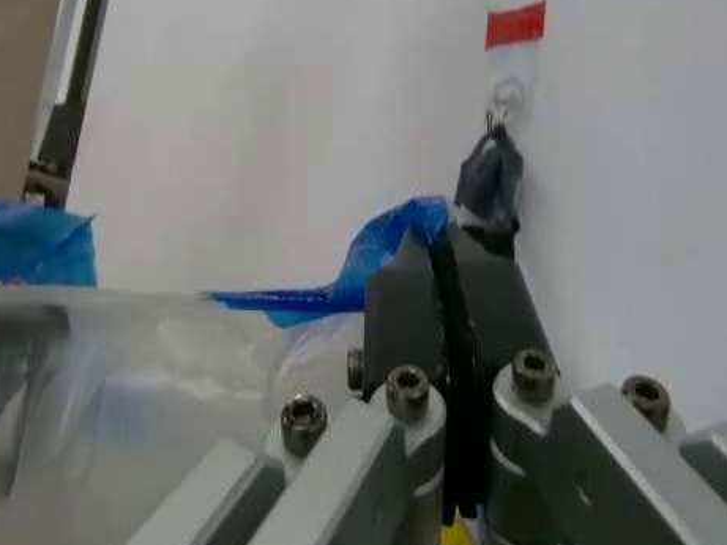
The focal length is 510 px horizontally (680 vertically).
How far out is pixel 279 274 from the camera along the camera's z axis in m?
0.541

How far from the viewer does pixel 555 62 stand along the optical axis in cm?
39.3

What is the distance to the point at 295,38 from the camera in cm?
58.0

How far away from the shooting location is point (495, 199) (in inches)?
15.13

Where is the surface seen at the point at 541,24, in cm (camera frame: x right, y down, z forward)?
(14.5, -15.1, 40.3)

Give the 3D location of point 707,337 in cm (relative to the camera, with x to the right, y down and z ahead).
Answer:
(21.3, 3.0, 31.0)

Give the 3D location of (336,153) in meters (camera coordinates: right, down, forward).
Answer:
(-0.027, -0.091, 0.516)

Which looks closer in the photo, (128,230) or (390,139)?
(390,139)

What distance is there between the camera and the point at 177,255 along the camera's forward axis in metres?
0.657

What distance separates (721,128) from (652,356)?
120mm

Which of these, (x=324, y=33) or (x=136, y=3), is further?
(x=136, y=3)

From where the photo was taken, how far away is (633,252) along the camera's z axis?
1.121 feet

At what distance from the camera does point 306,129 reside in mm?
548

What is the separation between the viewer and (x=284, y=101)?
57.6 centimetres

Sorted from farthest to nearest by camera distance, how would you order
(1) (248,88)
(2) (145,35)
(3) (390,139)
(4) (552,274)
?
(2) (145,35), (1) (248,88), (3) (390,139), (4) (552,274)

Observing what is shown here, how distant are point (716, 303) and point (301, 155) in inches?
15.20

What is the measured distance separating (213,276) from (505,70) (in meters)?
0.373

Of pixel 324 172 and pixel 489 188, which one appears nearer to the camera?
pixel 489 188

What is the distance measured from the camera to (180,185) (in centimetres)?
67.7

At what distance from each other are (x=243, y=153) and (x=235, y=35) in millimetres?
133

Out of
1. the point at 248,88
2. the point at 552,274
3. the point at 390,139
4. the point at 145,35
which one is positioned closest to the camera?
the point at 552,274

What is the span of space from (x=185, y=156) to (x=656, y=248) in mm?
562

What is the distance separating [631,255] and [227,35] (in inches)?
20.89
